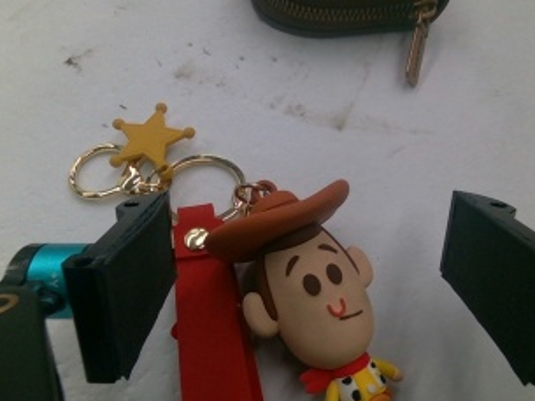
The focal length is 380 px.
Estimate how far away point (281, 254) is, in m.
0.095
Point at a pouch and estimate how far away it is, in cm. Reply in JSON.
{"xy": [307, 18], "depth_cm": 16.0}
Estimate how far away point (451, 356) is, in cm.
10.4
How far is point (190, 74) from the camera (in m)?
0.160
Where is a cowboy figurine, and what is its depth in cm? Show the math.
Location: (307, 305)
Endpoints: (249, 325), (365, 291)
Span in pixels = sqrt((365 - 249)**2 + (325 - 291)**2) = 121 px
Physical span ~ 3.0 cm
Depth = focal length * physical span / span in pixels = 380 * 3.0 / 121 = 9.4 cm
